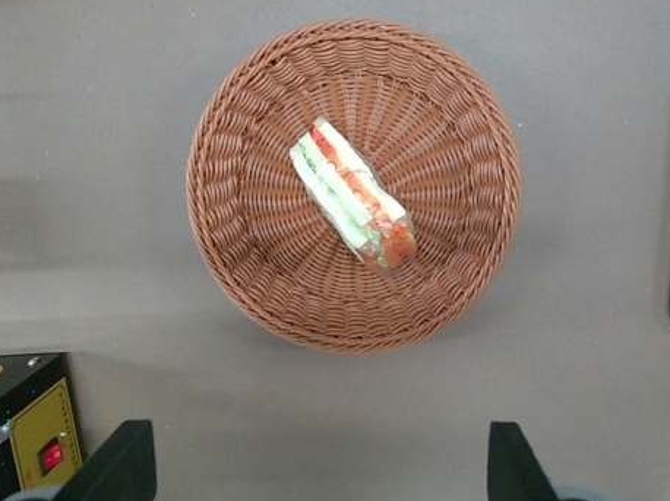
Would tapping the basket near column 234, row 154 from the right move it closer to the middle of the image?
No.

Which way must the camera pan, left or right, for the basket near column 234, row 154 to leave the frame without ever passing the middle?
Right.

